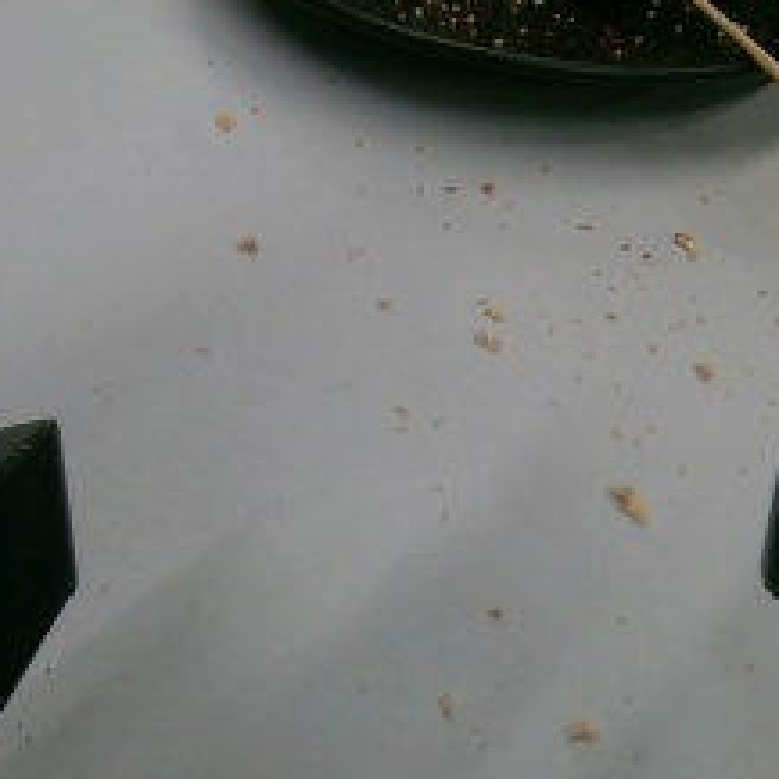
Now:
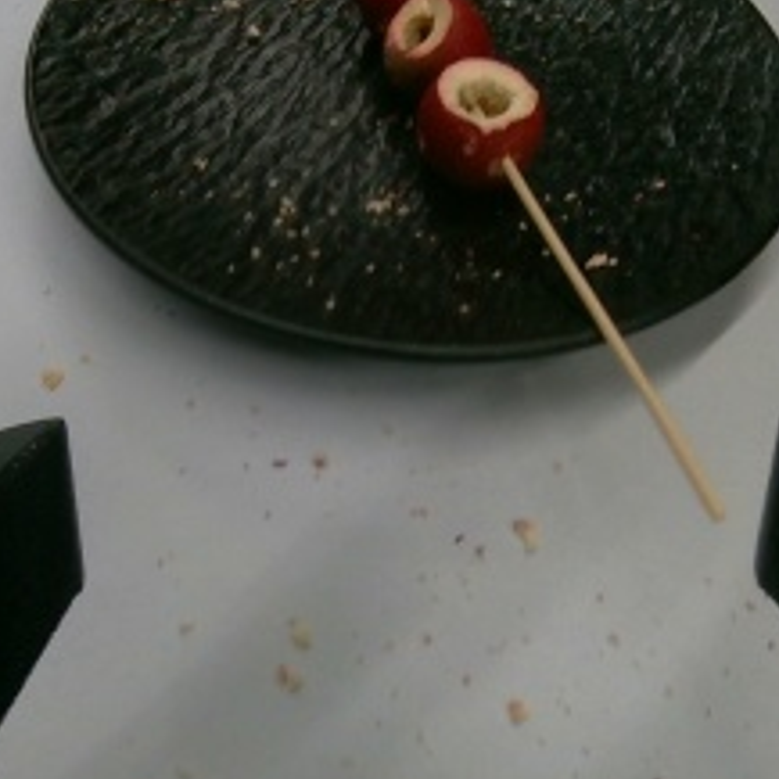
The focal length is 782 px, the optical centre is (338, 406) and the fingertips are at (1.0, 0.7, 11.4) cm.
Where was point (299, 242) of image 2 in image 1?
[453, 13]
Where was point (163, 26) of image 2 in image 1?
out of view
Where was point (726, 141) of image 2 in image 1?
out of view
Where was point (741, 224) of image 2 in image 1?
out of view
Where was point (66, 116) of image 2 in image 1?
out of view
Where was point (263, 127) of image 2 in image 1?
out of view
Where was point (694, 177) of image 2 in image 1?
out of view
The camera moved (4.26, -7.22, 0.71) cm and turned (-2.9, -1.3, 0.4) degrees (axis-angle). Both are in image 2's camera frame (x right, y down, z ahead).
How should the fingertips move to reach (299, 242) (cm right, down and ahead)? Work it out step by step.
In image 1: (453, 13)
Lens distortion: small
Corrected for the turn = (453, 13) rotated by (2.9, 1.3, -0.4) degrees = (472, -40)
Disparity in y = -40 - 242 = -282 px
Pixels from centre = -40 - 406 = -446 px
Depth = (focal length * move down - pixels from centre * move ahead) / disparity = (782 * (-7.22) - (-446) * 0.71) / (-282) = (-5646.04 - (-316.66)) / (-282) = -5329.38 / (-282) = 18.9 cm
Right of the camera = (x - centre x) * depth / focal length = (299 - 338) * 18.9 / 782 = -0.9 cm
Down from the camera = (y - centre y) * depth / focal length = (242 - 406) * 18.9 / 782 = -4.0 cm
Offset = (right, down, depth) - fingertips = (-0.9, -4.0, 18.9) - (1.0, 0.7, 11.4) = (-1.9, -4.7, 7.5) cm
Between the fingers? no
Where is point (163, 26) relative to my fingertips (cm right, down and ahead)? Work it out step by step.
In image 1: out of view, so can't triangulate
Depth: about 22.5 cm
Right of the camera = (x - centre x) * depth / focal length = (163 - 338) * 22.5 / 782 = -5.0 cm
Down from the camera = (y - centre y) * depth / focal length = (26 - 406) * 22.5 / 782 = -10.9 cm
Offset = (right, down, depth) - fingertips = (-5.0, -10.9, 22.5) - (1.0, 0.7, 11.4) = (-6.0, -11.6, 11.1) cm
Between the fingers? no
